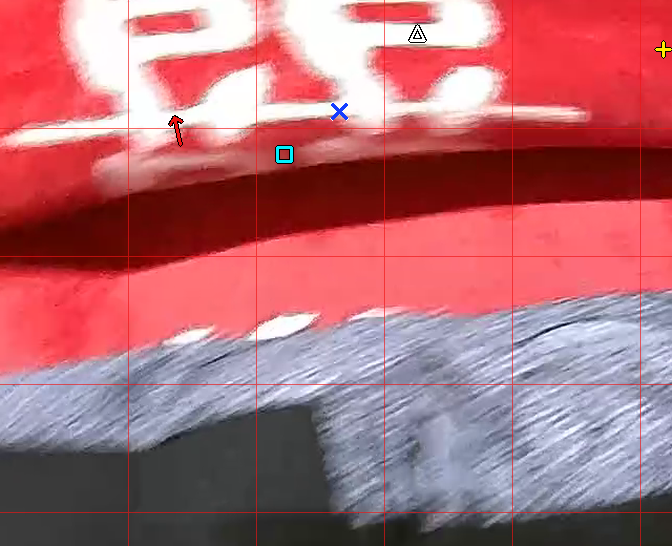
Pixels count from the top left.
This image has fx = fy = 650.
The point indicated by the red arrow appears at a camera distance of 21.8 cm.
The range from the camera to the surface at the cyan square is 22.8 cm.
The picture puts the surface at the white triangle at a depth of 19.9 cm.
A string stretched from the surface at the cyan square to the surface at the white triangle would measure 6.2 cm.
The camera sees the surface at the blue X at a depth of 21.6 cm.
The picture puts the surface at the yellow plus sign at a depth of 19.4 cm.
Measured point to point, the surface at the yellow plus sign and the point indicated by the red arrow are 16.7 cm apart.
